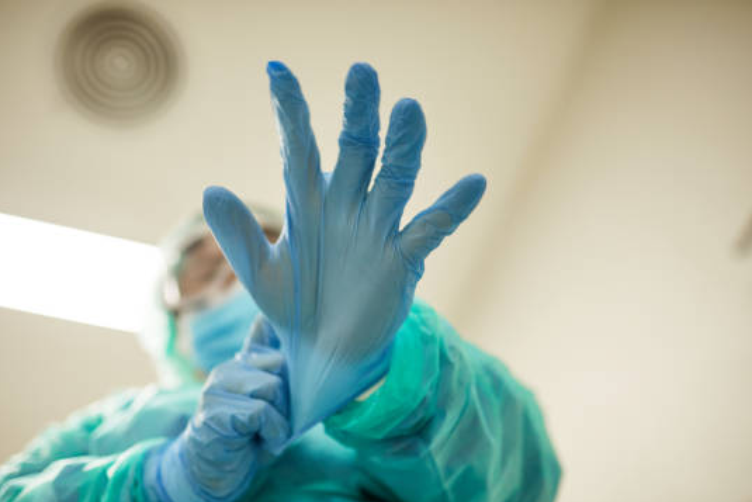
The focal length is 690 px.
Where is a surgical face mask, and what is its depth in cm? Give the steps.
Pixel: (215, 331)
Edges: (183, 355), (253, 301)
Span in pixels = sqrt((253 - 183)^2 + (355 - 301)^2) = 88 px
Actual span: about 9.3 cm
Distance from the camera = focal length * actual span / span in pixels = 690 * 9.3 / 88 = 72.9 cm
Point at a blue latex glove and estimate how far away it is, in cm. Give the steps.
Pixel: (339, 242)
Edges: (311, 425), (364, 65)
Span in pixels = sqrt((364 - 311)^2 + (425 - 65)^2) = 364 px
Actual span: about 24.3 cm
Distance from the camera = focal length * actual span / span in pixels = 690 * 24.3 / 364 = 46.1 cm
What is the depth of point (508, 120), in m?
0.902
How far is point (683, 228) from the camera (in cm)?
72.3
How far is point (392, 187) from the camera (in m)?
0.448
